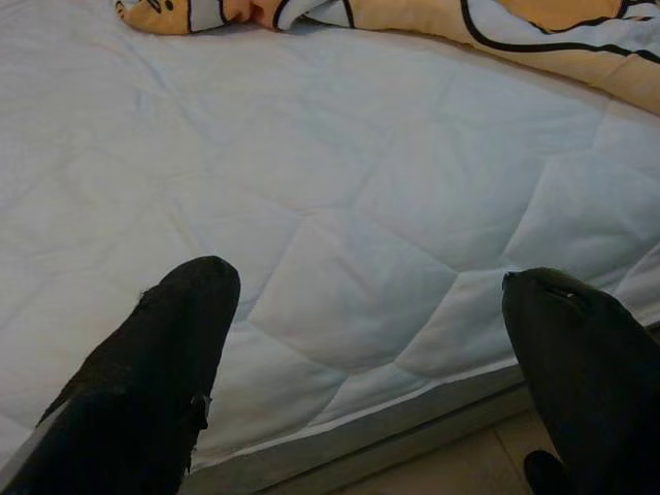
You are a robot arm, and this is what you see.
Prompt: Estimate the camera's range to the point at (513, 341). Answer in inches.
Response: approximately 3.8 in

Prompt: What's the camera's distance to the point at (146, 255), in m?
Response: approximately 0.303 m

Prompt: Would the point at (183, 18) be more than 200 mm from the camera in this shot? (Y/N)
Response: Y

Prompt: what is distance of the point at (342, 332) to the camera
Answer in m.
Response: approximately 0.294 m

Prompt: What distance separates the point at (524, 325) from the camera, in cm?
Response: approximately 9.0 cm

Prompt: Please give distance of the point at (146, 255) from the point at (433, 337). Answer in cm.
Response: approximately 21.9 cm

